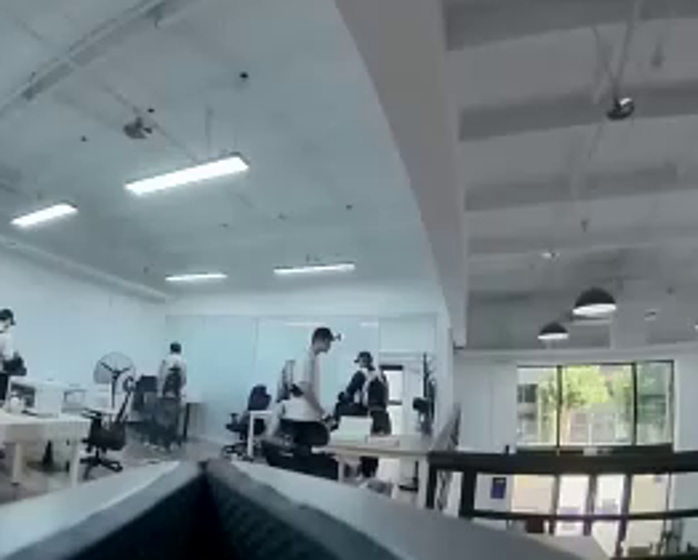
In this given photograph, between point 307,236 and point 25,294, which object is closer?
point 25,294

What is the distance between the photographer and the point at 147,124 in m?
2.407

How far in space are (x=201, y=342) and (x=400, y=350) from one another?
3051 mm

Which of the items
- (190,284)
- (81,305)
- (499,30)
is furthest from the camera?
(190,284)

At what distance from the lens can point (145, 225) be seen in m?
5.615

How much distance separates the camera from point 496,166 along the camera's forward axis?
4748 millimetres

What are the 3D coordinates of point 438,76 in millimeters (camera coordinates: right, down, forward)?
(297, -605, 1195)

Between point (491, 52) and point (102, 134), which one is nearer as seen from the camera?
point (491, 52)

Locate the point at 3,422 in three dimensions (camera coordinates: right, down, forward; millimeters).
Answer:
(-2121, 977, 1859)

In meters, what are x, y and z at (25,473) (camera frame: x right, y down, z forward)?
(-2.898, 1.935, 2.759)

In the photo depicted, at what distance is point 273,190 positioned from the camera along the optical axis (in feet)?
16.547

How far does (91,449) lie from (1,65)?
13.068 ft

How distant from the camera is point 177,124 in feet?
11.527

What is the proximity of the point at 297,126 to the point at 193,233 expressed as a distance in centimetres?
301.7

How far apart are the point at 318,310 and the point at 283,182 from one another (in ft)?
7.212

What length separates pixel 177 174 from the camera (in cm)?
295.2

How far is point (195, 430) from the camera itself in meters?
5.553

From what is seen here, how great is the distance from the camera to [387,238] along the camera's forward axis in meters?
6.668

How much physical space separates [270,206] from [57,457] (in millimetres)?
4173

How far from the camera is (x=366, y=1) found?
2.969 ft

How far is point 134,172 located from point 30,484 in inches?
143.63

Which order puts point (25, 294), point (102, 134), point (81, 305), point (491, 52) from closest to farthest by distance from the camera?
point (491, 52) → point (102, 134) → point (25, 294) → point (81, 305)

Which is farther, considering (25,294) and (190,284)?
(190,284)
